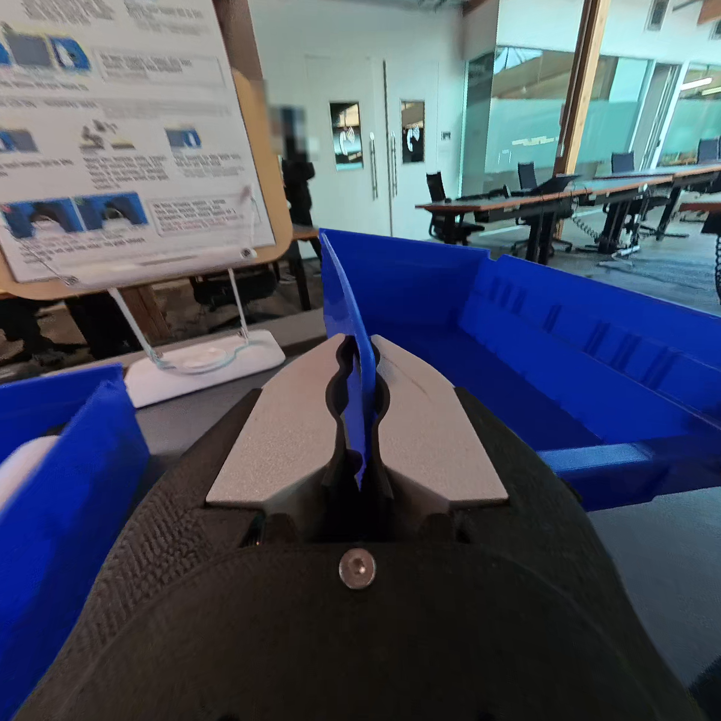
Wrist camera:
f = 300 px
What's the z-distance of the blue bin at (546, 351) from the camera?
A. 0.2m
B. 0.3m
-> B. 0.3m
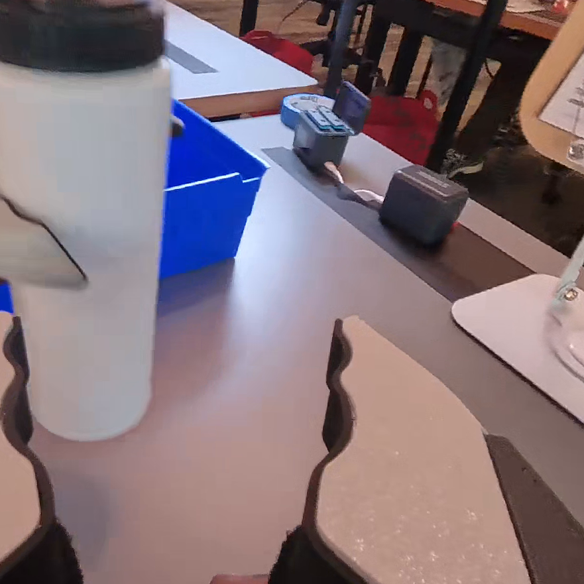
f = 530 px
What's the z-distance of the spot at (572, 244) from the camera?
A. 2.2m
B. 1.1m
-> A. 2.2m
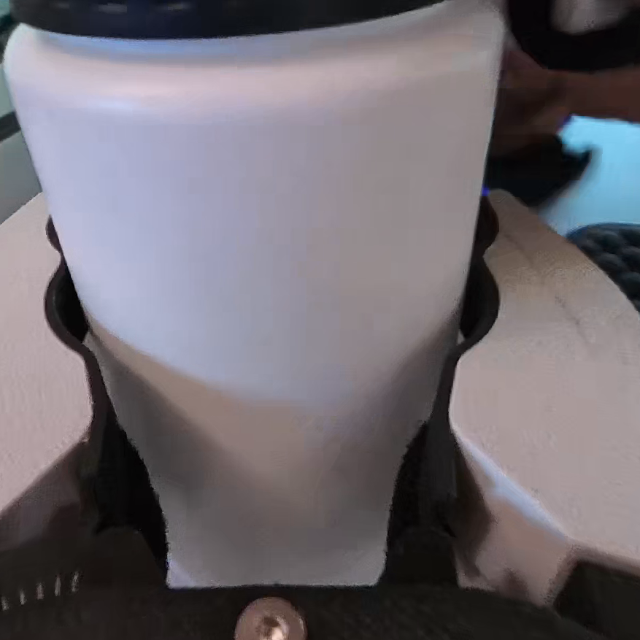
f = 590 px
What's the z-distance of the spot at (0, 74) from the camera?
A. 0.2m
B. 0.6m
C. 1.1m
D. 0.3m
-> B. 0.6m
